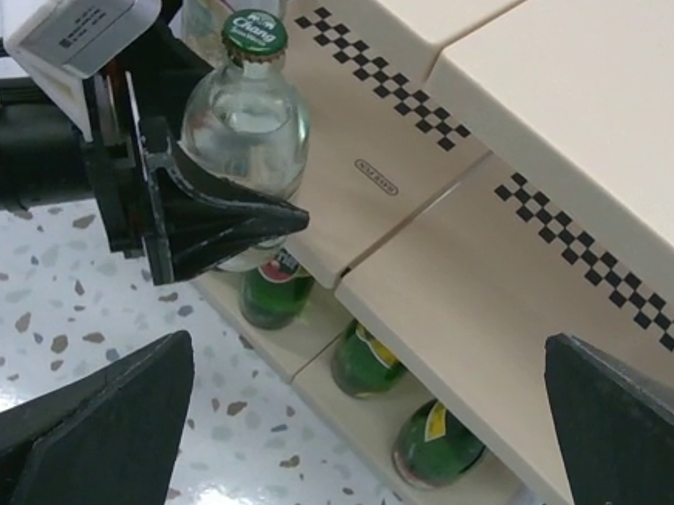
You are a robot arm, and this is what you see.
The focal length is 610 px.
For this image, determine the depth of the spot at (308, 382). Somewhere near 590 mm.
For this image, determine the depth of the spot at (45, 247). Somewhere near 637 mm.
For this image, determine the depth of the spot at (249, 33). Somewhere near 261 mm.
